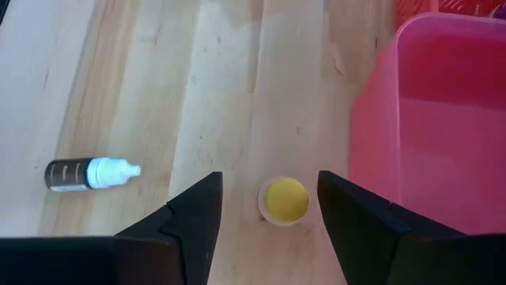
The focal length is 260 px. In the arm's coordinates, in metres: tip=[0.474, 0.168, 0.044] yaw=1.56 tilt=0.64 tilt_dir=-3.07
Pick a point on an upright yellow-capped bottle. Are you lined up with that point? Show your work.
Upright yellow-capped bottle: at (285, 199)
Spot straight below the gripper: (276, 184)
Gap right in the picture: about 0.003 m
Gap up in the picture: about -0.007 m
Picture right, in the arm's axes = (cos(yaw), sin(yaw)) = (cos(1.56), sin(1.56)) = (0.011, 1.000)
Picture up, in the arm's axes = (-sin(yaw), cos(yaw)) = (-1.000, 0.011)
Move = gap right * picture right + gap up * picture up = 0.003 * (0.011, 1.000) + (-0.007) * (-1.000, 0.011) = (0.007, 0.003) m
Goal = tip + move = (0.474, 0.168) + (0.007, 0.003) = (0.481, 0.171) m
Distance to move = sqrt(0.007^2 + 0.003^2) = 0.008 m
Lined up (within 0.02 m)? 0.008 < 0.02, so yes
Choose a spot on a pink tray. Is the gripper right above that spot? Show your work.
Pink tray: at (443, 119)
Spot straight below the gripper: (276, 184)
Gap right in the picture: about 0.110 m
Gap up in the picture: about 0.047 m
Picture right, in the arm's axes = (cos(yaw), sin(yaw)) = (cos(1.56), sin(1.56)) = (0.011, 1.000)
Picture up, in the arm's axes = (-sin(yaw), cos(yaw)) = (-1.000, 0.011)
Move = gap right * picture right + gap up * picture up = 0.110 * (0.011, 1.000) + 0.047 * (-1.000, 0.011) = (-0.046, 0.111) m
Goal = tip + move = (0.474, 0.168) + (-0.046, 0.111) = (0.428, 0.279) m
Distance to move = sqrt((-0.046)^2 + 0.111^2) = 0.120 m
Lined up (within 0.02 m)? 0.120 >= 0.02, so no
